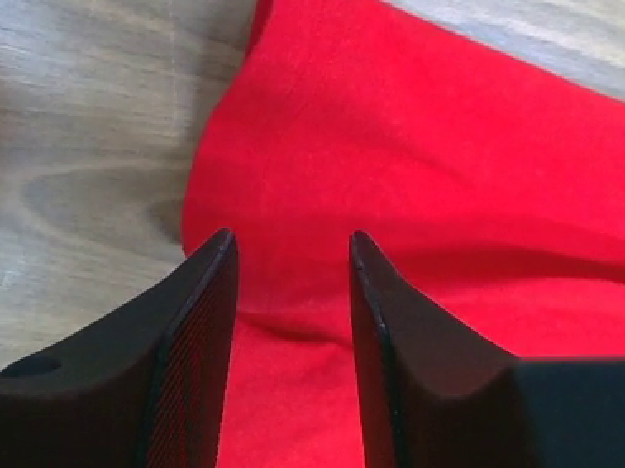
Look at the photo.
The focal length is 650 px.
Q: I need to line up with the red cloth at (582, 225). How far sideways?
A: 3.8 inches right.
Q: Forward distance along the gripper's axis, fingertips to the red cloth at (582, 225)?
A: ~1.7 inches.
